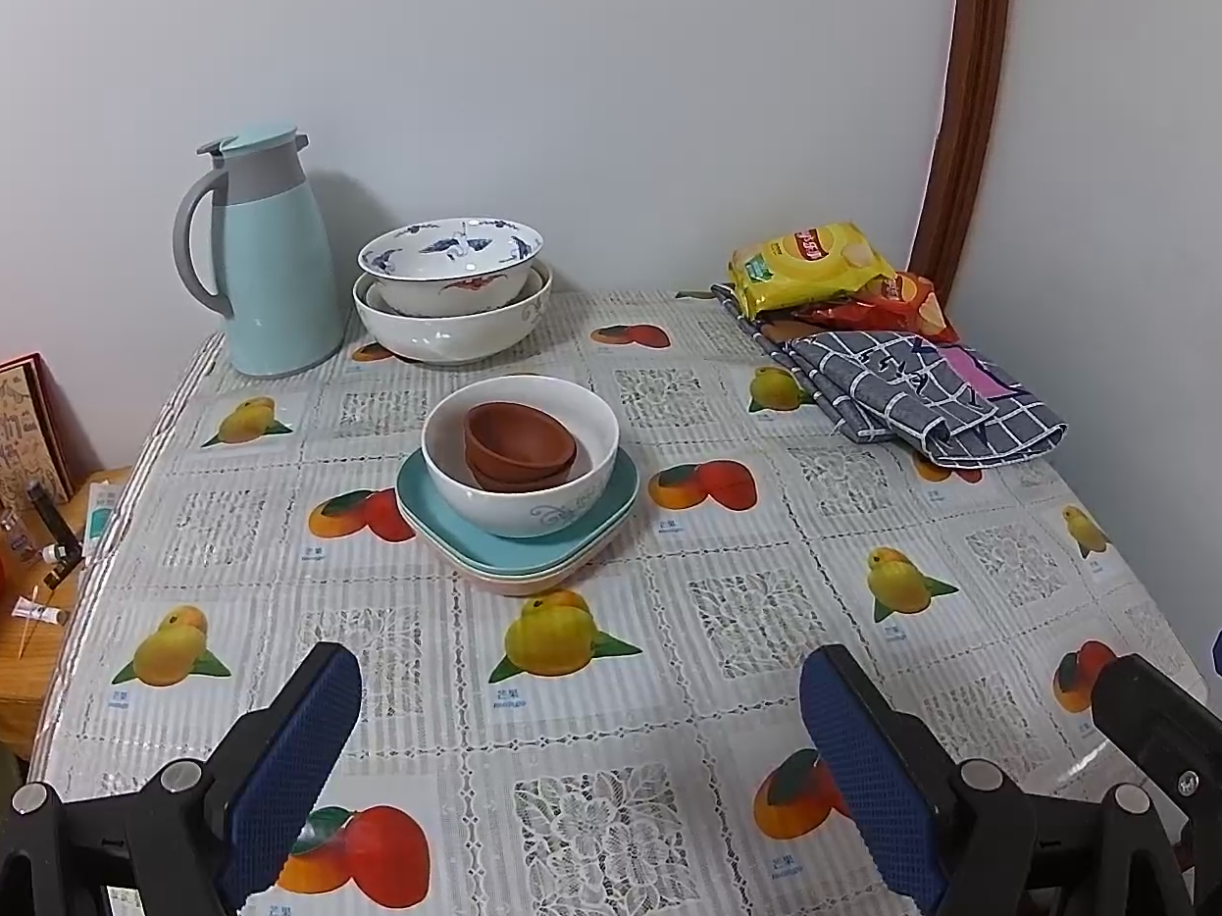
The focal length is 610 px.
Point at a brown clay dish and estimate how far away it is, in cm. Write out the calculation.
Location: (538, 439)
Endpoints: (464, 446), (576, 446)
Size in the image = 576 - 464 = 112 px
Physical size ~ 7.3 cm
Depth = focal length * physical size / size in the image = 610 * 7.3 / 112 = 39.8 cm
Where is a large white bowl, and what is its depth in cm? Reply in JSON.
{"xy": [517, 515], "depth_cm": 33.7}
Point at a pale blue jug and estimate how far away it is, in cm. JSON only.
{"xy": [277, 298], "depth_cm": 49.6}
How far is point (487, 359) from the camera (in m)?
0.57
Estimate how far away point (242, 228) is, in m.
0.44
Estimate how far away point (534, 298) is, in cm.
52.2
